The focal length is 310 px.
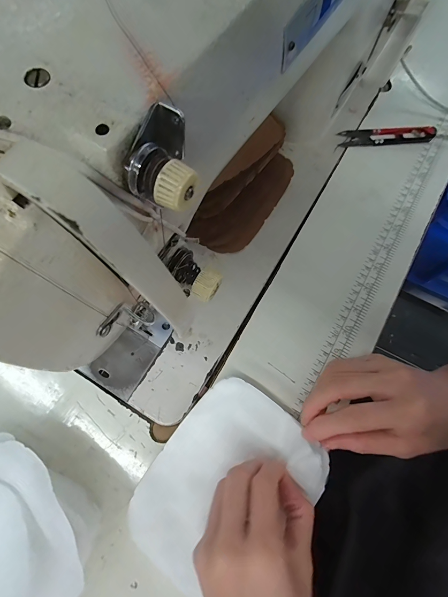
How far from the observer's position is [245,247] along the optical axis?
0.313 meters

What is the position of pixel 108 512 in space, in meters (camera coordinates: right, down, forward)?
(-0.092, 0.170, 0.249)

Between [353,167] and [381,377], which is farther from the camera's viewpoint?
[353,167]

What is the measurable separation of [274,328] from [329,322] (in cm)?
5.3

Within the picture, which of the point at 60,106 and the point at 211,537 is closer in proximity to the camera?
the point at 60,106

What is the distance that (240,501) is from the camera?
0.195 metres

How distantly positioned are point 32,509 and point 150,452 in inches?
3.39

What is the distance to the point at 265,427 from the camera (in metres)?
0.250

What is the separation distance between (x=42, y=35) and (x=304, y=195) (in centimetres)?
28.2

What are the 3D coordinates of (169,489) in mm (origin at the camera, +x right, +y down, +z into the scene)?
(-41, 146, 239)

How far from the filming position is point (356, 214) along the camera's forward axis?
32.9 cm

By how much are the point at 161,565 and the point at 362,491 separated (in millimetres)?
188

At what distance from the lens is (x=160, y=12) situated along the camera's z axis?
103 millimetres

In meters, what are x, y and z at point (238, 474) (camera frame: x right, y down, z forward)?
(0.010, 0.120, 0.214)

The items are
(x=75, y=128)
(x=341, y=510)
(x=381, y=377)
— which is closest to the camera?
(x=75, y=128)

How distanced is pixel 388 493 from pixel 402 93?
43.9cm

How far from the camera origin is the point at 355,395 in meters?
0.224

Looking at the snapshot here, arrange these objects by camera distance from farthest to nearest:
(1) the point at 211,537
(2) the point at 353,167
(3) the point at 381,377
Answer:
(2) the point at 353,167, (3) the point at 381,377, (1) the point at 211,537

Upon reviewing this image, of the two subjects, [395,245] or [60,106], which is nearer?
[60,106]

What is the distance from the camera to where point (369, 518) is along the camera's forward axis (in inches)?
11.08

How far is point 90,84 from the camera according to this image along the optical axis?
9.3 cm

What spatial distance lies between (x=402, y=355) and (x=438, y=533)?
2.347 ft

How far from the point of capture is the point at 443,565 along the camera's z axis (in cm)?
23.5
